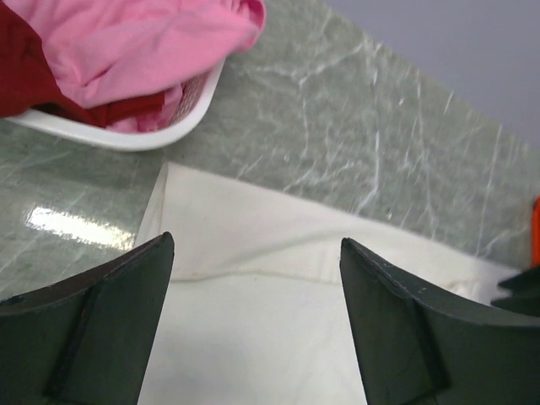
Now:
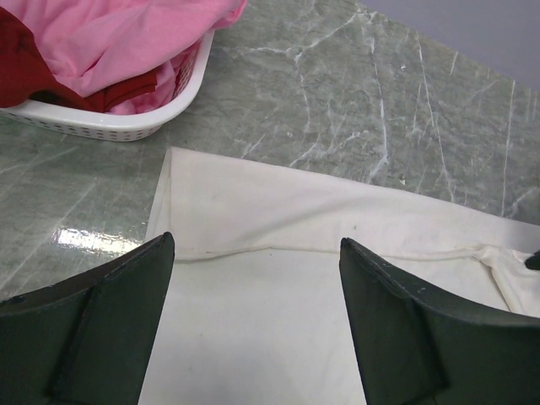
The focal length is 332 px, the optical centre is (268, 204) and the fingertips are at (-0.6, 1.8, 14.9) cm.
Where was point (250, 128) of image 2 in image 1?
[248, 149]
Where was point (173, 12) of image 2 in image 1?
[191, 38]
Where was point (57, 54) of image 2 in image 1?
[63, 59]
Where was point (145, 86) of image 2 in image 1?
[152, 106]
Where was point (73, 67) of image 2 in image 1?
[78, 74]
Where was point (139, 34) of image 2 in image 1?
[153, 55]
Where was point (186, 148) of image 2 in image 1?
[183, 164]
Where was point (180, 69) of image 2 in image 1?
[187, 84]
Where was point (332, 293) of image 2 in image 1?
[312, 320]
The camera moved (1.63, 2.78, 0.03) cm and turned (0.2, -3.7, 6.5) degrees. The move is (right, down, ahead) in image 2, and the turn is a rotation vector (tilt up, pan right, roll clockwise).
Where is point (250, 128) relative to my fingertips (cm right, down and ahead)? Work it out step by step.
In image 1: (248, 149)
Lens distortion: small
Without the rotation = (248, 149) rotated by (-0.2, 3.7, -6.5) degrees = (263, 152)
Disparity in y = 152 - 128 = 24 px
Pixels from centre = 152 - 204 = -52 px
Depth = (focal length * move down - pixels from centre * move ahead) / disparity = (332 * 2.78 - (-52) * 0.03) / 24 = (922.96 - (-1.56)) / 24 = 924.52 / 24 = 38.5 cm
Right of the camera = (x - centre x) * depth / focal length = (250 - 268) * 38.5 / 332 = -2.1 cm
Down from the camera = (y - centre y) * depth / focal length = (128 - 204) * 38.5 / 332 = -8.8 cm
From the fingertips = (right, down, depth) - fingertips = (-2.1, -8.8, 38.5) - (-0.6, 1.8, 14.9) = (-1.5, -10.6, 23.6) cm
Would the fingertips close on that exact spot? no
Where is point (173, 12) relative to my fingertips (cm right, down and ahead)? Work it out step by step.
In image 1: (191, 38)
Lens distortion: small
Without the rotation = (191, 38) rotated by (-0.2, 3.7, -6.5) degrees = (196, 50)
Disparity in y = 50 - 12 = 38 px
Pixels from centre = 50 - 204 = -154 px
Depth = (focal length * move down - pixels from centre * move ahead) / disparity = (332 * 2.78 - (-154) * 0.03) / 38 = (922.96 - (-4.62)) / 38 = 927.58 / 38 = 24.4 cm
Right of the camera ~ -7.1 cm
Down from the camera ~ -14.4 cm
From the fingertips = (right, down, depth) - fingertips = (-7.1, -14.4, 24.4) - (-0.6, 1.8, 14.9) = (-6.5, -16.2, 9.5) cm
Would the fingertips close on that exact spot? no
